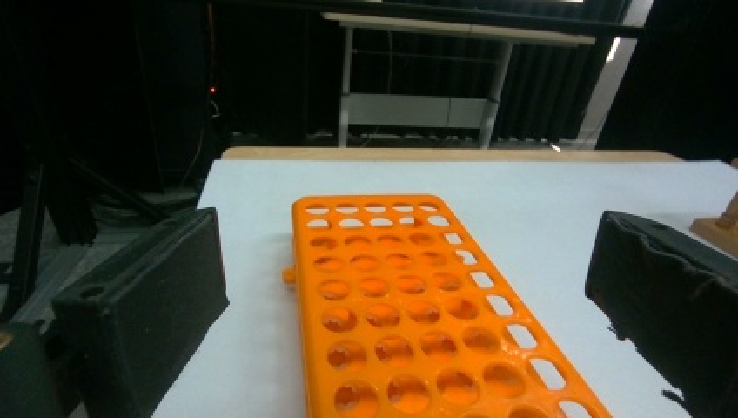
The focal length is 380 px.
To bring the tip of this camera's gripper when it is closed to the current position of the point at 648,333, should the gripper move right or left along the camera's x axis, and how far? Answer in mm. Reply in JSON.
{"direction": "right", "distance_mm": 44}

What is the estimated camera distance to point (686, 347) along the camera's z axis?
0.07 meters

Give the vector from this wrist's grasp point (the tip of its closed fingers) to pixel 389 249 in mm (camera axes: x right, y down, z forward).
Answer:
(3, 19, 136)

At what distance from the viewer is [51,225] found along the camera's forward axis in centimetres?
127.5

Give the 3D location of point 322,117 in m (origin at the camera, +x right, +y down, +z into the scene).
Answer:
(-0.274, -0.545, 2.237)

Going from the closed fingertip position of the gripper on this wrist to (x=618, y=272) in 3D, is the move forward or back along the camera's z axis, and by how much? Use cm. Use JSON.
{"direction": "back", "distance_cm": 3.4}

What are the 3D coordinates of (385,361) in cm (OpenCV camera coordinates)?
(0.8, 7.0, 17.6)

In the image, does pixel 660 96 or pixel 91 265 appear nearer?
pixel 91 265

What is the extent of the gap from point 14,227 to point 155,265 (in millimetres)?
1494

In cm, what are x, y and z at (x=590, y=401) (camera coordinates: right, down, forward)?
(9.7, 8.4, 16.4)

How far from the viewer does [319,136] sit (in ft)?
7.43

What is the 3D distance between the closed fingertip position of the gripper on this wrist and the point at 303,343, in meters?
0.10

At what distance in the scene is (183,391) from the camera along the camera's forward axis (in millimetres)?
202

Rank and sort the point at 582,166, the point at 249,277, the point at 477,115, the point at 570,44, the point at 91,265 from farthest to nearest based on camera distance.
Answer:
the point at 477,115 > the point at 570,44 > the point at 91,265 > the point at 582,166 > the point at 249,277

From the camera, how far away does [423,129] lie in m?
2.40

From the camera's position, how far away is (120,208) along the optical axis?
1.34 metres

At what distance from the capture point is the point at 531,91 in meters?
2.37

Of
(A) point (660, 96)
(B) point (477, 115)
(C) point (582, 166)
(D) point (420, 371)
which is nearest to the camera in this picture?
(D) point (420, 371)

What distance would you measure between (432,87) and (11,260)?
1.96m

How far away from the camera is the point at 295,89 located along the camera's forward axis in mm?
1673

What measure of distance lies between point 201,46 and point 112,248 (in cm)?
73.9

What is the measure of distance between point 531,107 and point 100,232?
94.14 inches

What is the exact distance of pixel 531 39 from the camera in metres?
1.36

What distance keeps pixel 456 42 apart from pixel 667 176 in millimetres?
1752

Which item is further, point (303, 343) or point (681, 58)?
point (681, 58)

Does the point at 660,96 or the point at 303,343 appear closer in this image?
the point at 303,343

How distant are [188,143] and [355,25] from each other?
741mm
